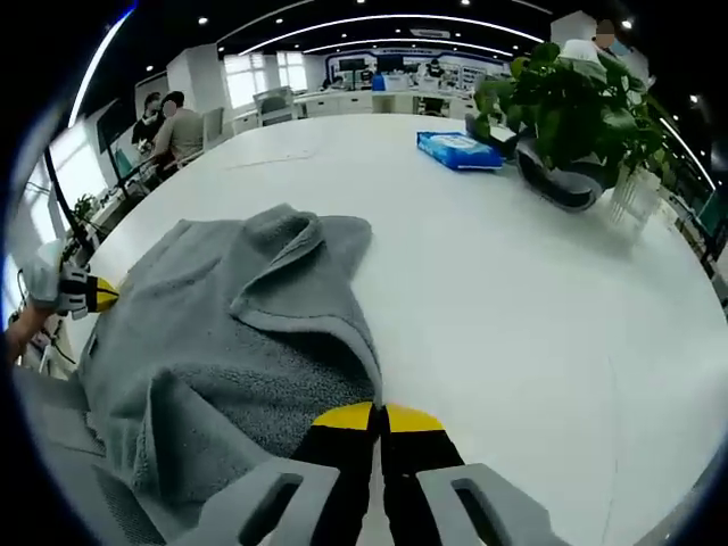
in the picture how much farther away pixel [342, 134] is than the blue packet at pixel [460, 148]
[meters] 0.218m
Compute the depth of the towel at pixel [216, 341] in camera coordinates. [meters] 0.134m
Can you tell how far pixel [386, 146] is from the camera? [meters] 0.455m
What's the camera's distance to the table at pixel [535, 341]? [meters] 0.151m
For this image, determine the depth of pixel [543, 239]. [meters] 0.231m
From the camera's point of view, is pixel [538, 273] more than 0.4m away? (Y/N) N
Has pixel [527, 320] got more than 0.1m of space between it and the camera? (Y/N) Y
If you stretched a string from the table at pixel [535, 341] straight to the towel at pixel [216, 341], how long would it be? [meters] 0.231m
